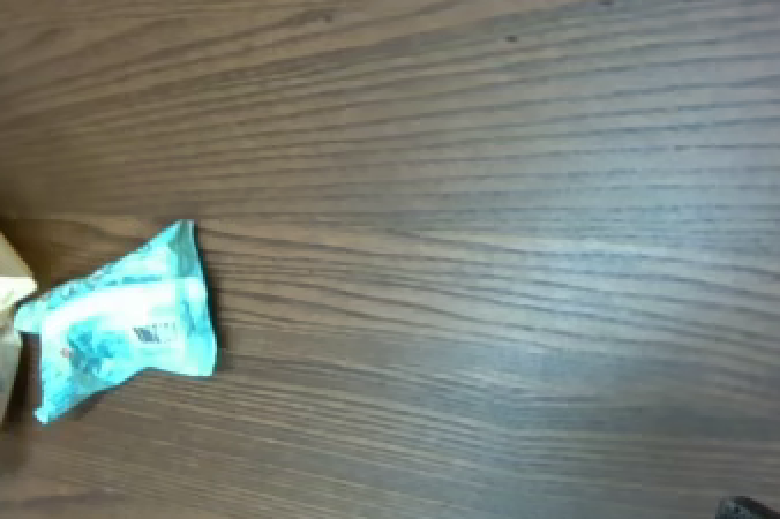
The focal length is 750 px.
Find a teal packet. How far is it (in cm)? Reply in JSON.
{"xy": [123, 321], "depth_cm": 40.0}
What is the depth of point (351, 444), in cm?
38.9
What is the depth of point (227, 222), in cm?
42.3
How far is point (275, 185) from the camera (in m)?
0.414
